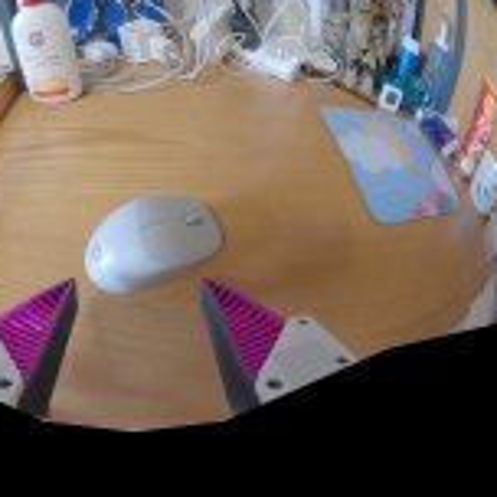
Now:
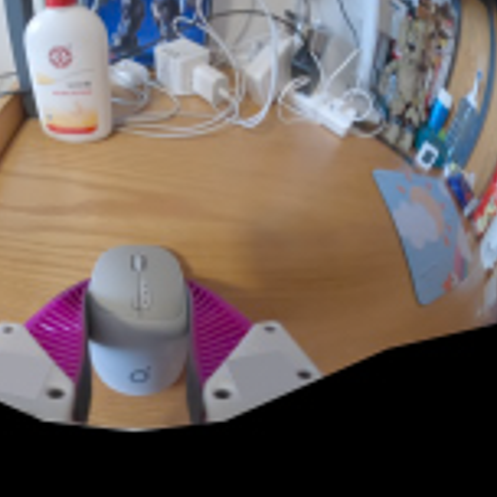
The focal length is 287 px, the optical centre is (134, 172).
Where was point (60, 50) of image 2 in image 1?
[35, 35]
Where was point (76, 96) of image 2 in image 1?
[51, 67]
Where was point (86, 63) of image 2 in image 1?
[55, 42]
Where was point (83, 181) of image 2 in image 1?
[59, 127]
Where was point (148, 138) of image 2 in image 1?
[111, 95]
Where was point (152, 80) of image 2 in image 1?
[119, 54]
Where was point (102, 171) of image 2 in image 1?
[74, 119]
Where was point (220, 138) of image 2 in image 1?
[169, 89]
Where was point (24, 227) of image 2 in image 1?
[15, 160]
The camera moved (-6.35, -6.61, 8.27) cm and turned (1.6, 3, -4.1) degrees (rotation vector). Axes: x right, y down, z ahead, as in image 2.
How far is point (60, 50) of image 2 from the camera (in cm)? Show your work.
In image 1: (35, 35)
Lens distortion: too large to triangulate
Depth by eye: about 23.6 cm
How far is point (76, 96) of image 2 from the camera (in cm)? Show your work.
In image 1: (51, 67)
Lens distortion: too large to triangulate
Depth by eye: about 27.2 cm
